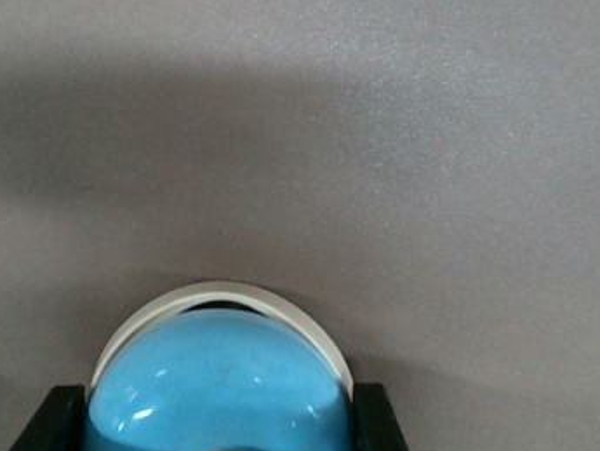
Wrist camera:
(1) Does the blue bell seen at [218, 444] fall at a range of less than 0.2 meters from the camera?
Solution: yes
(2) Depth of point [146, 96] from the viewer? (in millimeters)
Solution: 153 millimeters
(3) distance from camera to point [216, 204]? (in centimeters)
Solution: 15.8 centimeters
